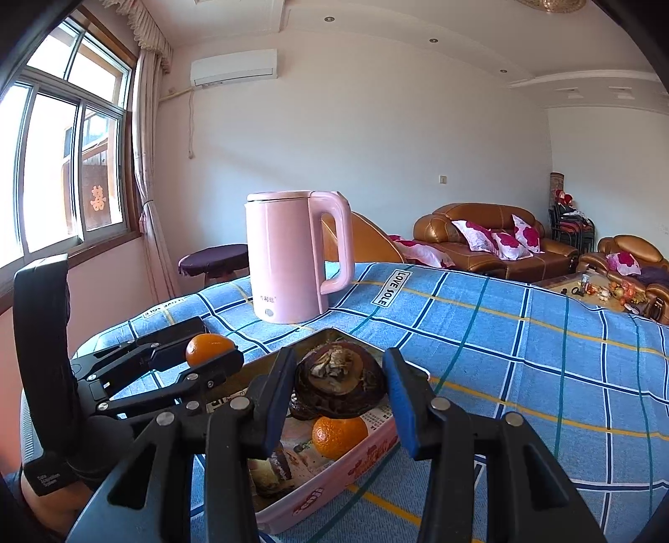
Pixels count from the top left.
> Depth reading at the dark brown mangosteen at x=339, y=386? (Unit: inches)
3.9 inches.
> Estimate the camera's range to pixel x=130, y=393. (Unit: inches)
9.3 inches.
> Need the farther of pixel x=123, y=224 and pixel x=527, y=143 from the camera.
Pixel x=527, y=143.
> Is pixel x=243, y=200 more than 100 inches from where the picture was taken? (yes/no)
No.
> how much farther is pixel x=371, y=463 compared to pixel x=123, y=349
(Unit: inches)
1.1 inches.
